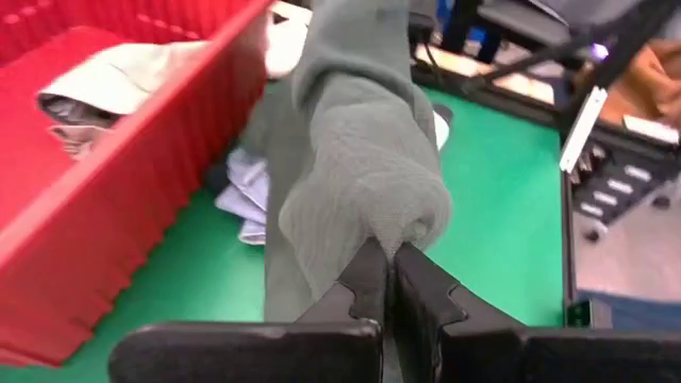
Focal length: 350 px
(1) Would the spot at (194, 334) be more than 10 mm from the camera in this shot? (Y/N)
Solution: Y
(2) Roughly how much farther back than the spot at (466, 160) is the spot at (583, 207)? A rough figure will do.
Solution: Approx. 177 mm
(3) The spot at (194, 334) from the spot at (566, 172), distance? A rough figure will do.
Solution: Approx. 749 mm
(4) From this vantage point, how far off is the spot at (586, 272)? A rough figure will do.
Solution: Approx. 1510 mm
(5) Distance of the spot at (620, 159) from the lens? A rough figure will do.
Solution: Approx. 687 mm
